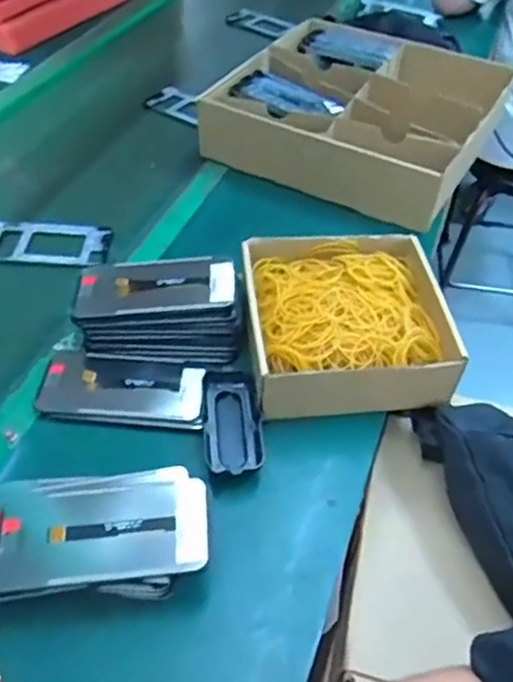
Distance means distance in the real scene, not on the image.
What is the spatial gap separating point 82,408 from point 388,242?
0.36 metres

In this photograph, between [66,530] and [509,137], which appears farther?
[509,137]

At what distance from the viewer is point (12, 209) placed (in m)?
0.94

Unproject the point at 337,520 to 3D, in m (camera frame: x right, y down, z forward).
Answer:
(0.070, 0.155, 0.536)

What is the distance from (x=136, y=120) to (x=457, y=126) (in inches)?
20.02

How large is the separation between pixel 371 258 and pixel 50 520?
40.8 cm

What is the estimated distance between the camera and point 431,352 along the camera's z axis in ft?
1.97

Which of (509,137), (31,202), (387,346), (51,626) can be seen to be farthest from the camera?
(509,137)

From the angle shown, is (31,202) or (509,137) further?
(509,137)

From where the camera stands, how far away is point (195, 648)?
48.0cm

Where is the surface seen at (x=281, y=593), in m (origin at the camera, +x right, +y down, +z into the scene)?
(0.020, 0.200, 0.492)

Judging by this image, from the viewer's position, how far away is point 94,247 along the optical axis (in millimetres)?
790

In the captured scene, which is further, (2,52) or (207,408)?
(2,52)

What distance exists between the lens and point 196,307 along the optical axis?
1.995ft

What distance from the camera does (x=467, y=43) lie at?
1384 mm

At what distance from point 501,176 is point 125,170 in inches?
38.73

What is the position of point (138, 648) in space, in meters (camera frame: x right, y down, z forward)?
(-0.091, 0.236, 0.477)

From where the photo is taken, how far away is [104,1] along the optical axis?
4.171ft

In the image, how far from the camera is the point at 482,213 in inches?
79.96

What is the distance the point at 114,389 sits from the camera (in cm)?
60.7

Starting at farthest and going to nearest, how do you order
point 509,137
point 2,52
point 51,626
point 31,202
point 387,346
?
point 509,137, point 2,52, point 31,202, point 387,346, point 51,626

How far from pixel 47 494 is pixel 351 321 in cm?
30.9

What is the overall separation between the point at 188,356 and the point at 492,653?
376 mm
